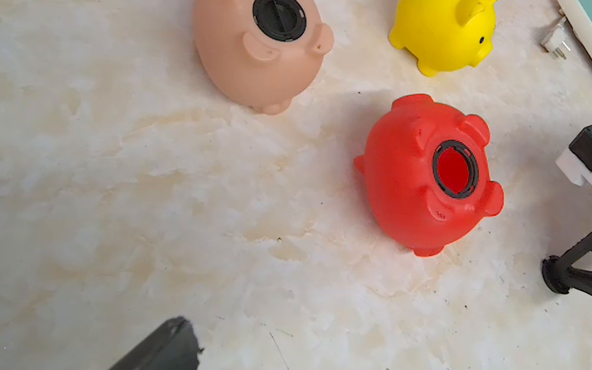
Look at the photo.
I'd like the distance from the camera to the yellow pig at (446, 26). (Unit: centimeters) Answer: around 42.5 cm
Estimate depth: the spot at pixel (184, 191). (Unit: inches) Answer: around 15.0 in
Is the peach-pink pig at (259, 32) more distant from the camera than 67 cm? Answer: no
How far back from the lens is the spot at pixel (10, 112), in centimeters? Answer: around 37.8 cm
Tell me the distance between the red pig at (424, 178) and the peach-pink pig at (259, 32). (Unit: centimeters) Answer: around 16.1 cm
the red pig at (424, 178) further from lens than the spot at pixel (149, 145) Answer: no
